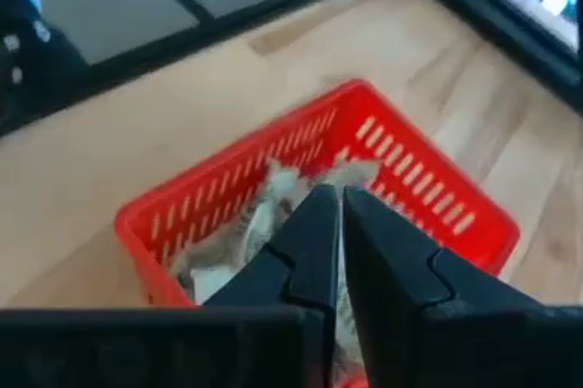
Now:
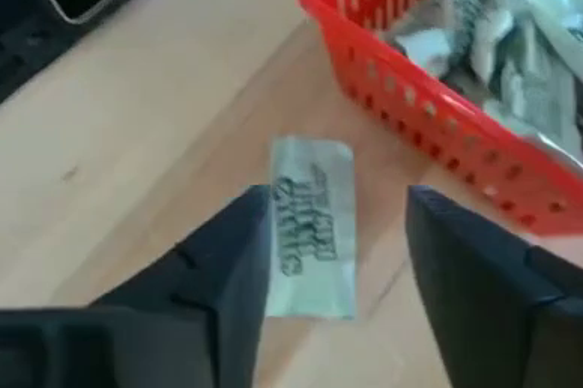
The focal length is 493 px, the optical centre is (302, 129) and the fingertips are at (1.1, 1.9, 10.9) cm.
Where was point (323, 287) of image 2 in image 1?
out of view
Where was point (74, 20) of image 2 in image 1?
out of view
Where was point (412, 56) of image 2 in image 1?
[198, 290]
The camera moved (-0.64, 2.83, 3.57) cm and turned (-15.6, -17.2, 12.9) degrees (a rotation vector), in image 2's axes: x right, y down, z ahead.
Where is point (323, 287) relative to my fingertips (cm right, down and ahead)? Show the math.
In image 1: out of view, so can't triangulate
Estimated depth ≈ 15.5 cm
Right of the camera = (x - centre x) · depth / focal length = (323 - 302) · 15.5 / 493 = 0.7 cm
Down from the camera = (y - centre y) · depth / focal length = (287 - 129) · 15.5 / 493 = 5.0 cm
From the fingertips = (right, down, depth) - fingertips = (0.7, 5.0, 15.5) - (1.1, 1.9, 10.9) = (-0.4, 3.1, 4.6) cm
Between the fingers? no
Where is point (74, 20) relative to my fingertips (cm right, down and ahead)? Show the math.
In image 1: out of view, so can't triangulate
Estimated depth ≈ 18.4 cm
Right of the camera = (x - centre x) · depth / focal length = (74 - 302) · 18.4 / 493 = -8.5 cm
Down from the camera = (y - centre y) · depth / focal length = (20 - 129) · 18.4 / 493 = -4.1 cm
From the fingertips = (right, down, depth) - fingertips = (-8.5, -4.1, 18.4) - (1.1, 1.9, 10.9) = (-9.6, -6.0, 7.5) cm
Between the fingers? no
